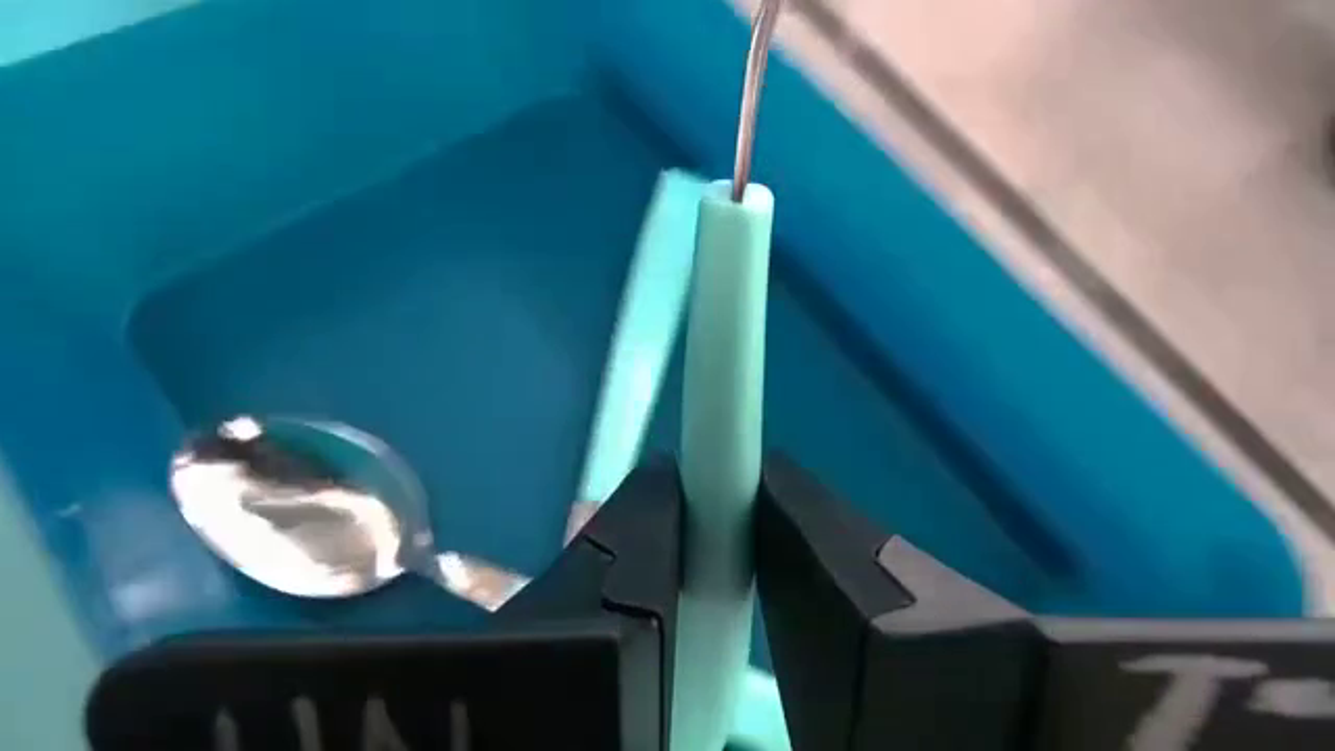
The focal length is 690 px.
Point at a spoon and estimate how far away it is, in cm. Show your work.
Location: (299, 493)
Endpoints: (344, 595), (355, 429)
Span in the image = sqrt((355 - 344)**2 + (595 - 429)**2) = 166 px
Physical span ~ 4.1 cm
Depth = focal length * physical span / span in the image = 690 * 4.1 / 166 = 17.0 cm
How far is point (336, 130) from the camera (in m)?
0.20
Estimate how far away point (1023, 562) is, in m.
0.20
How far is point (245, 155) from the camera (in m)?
0.19
